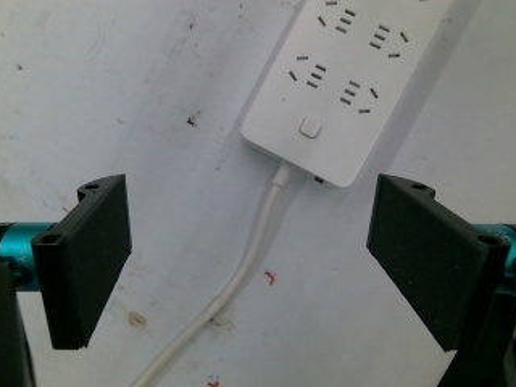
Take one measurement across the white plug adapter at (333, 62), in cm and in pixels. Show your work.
Real span: about 8.6 cm
Edge pixels: (286, 37), (398, 97)
Span in pixels = sqrt((398 - 286)^2 + (97 - 37)^2) = 127 px
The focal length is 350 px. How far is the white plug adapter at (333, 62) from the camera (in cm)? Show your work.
Distance from the camera = focal length * real span / span in pixels = 350 * 8.6 / 127 = 23.7 cm
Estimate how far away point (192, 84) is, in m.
0.275
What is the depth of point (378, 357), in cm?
26.0
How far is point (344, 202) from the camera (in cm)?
26.3
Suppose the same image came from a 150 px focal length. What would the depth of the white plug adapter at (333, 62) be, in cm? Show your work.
Distance from the camera = focal length * real span / span in pixels = 150 * 8.6 / 127 = 10.2 cm
